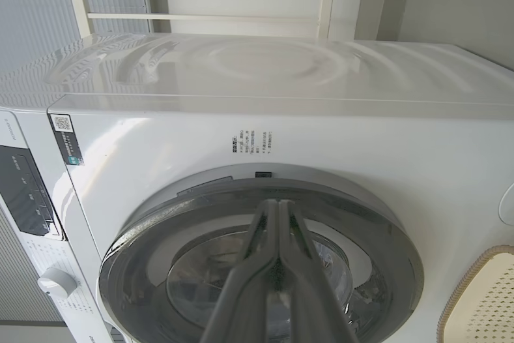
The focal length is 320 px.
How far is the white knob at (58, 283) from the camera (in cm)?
47.5
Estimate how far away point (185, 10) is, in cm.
100.4
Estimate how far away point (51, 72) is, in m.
0.423
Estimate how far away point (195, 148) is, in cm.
35.9
